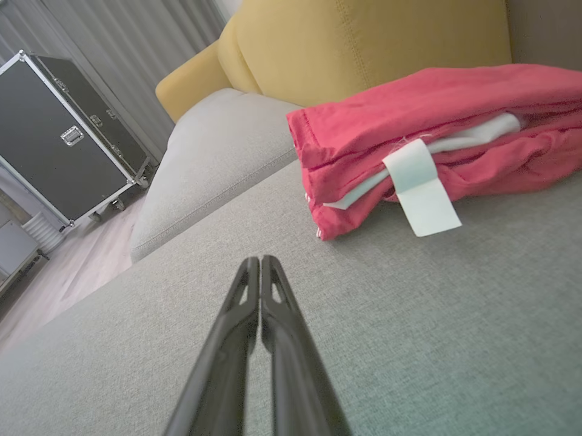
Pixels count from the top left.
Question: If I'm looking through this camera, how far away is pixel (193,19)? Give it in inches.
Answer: 120.1 in

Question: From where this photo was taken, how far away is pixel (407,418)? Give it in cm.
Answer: 13.3 cm

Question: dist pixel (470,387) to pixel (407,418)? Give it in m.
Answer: 0.031 m

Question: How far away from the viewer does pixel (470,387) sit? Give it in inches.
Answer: 5.3 in

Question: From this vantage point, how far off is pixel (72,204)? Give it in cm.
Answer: 234.8 cm

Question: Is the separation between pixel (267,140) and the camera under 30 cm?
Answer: no

